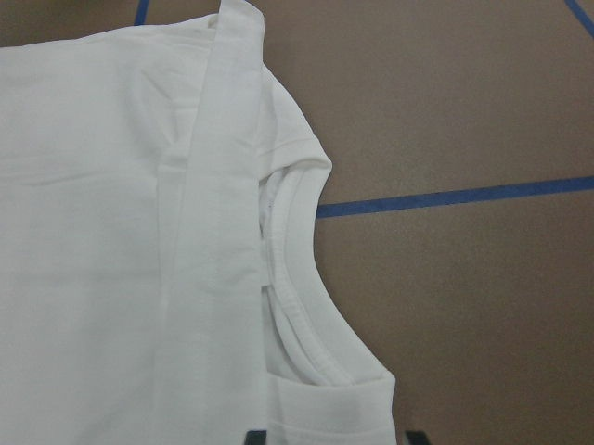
Which is farther from the spot the photo was taken from, the spot at (x=331, y=71) or the spot at (x=232, y=295)?
=> The spot at (x=331, y=71)
How far is it from the spot at (x=359, y=68) over to the spot at (x=300, y=270)? Say it as you would aloud.
=> Nineteen centimetres
Okay, the spot at (x=359, y=68) versus the spot at (x=300, y=270): which one's closer to the camera?
=> The spot at (x=300, y=270)
What's the depth of the spot at (x=541, y=113) in this frame? Say it as you would aloud.
=> Thirty-one centimetres
Depth to the spot at (x=540, y=171), please. Say it as you would aloud.
=> Twenty-eight centimetres
